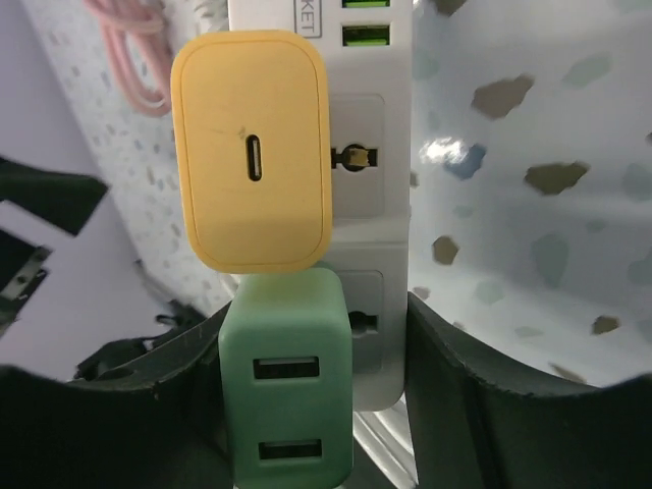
In the real world, how wide is the yellow plug at [252, 127]? Use cm. No need to be exact. Say it as you would aloud.
Answer: Three centimetres.
Could you estimate how far the white power strip is from the camera? Use cm. No need to be exact. Say it as you would aloud.
Answer: Ten centimetres.
How long is the yellow plug at [252, 127] physically? Use cm. No need to be exact. Say it as you would aloud.
Answer: Five centimetres.
